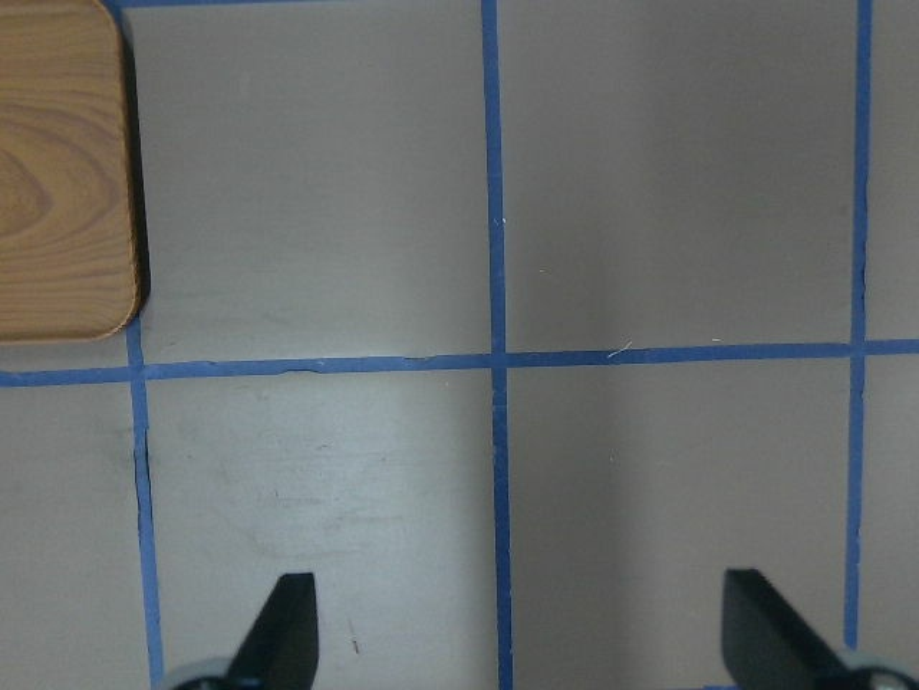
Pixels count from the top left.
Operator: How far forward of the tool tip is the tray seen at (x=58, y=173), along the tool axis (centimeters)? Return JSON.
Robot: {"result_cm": 28.4}
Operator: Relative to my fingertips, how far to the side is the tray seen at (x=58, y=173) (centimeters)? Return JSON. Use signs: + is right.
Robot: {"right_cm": -27.5}
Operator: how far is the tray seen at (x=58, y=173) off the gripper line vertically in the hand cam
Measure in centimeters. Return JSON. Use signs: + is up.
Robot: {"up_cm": 14.1}
